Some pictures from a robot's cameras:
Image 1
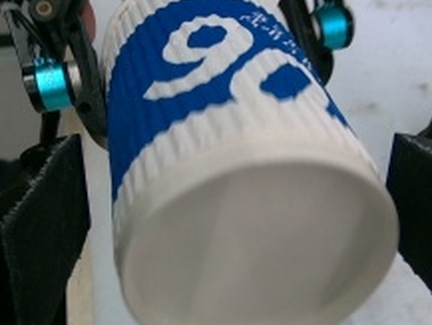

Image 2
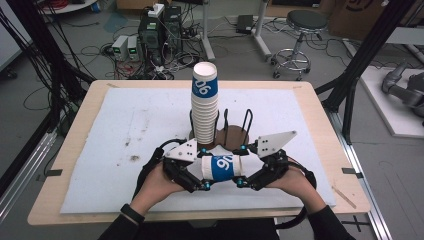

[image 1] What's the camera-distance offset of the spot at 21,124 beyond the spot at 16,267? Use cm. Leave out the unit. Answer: 115.0
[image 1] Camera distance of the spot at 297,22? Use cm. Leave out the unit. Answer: 16.0
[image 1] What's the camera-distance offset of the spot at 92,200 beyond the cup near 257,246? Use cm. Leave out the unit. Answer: 18.3
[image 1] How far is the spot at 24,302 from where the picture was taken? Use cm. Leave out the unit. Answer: 7.4
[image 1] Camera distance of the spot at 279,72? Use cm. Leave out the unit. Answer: 8.5
